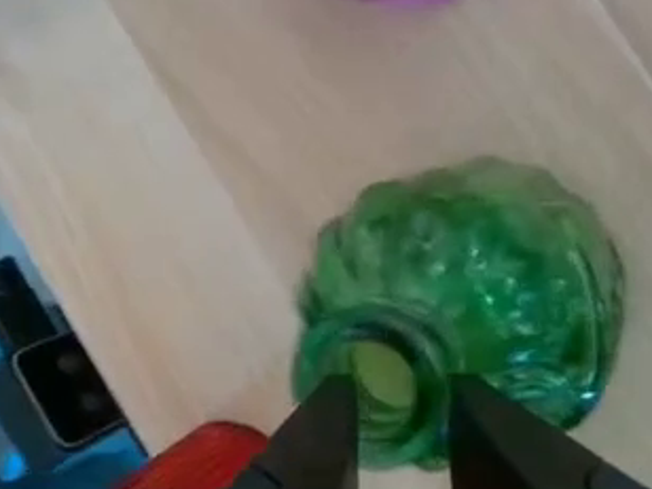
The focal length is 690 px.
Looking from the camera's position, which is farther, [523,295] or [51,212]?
[51,212]

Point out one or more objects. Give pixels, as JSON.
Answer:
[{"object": "round green vase", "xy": [473, 314]}]

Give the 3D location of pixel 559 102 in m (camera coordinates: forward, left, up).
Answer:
(0.165, -0.056, 0.034)

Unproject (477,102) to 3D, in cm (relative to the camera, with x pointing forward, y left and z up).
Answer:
(17.3, -3.8, 3.5)

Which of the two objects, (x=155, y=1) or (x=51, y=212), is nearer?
(x=155, y=1)

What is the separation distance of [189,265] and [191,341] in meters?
0.03

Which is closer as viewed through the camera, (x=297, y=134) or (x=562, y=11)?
(x=562, y=11)

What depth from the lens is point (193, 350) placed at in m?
0.23

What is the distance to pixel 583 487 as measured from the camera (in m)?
0.07

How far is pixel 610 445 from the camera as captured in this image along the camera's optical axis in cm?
17.2

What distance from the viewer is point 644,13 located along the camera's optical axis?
193mm

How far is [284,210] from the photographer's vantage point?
0.20 m

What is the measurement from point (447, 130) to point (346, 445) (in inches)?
4.50

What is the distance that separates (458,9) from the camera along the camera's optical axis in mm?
171

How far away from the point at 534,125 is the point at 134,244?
0.13m

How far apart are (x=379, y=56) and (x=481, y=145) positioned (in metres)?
0.04

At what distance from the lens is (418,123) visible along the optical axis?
0.591 feet

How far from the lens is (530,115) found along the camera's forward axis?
0.17 metres
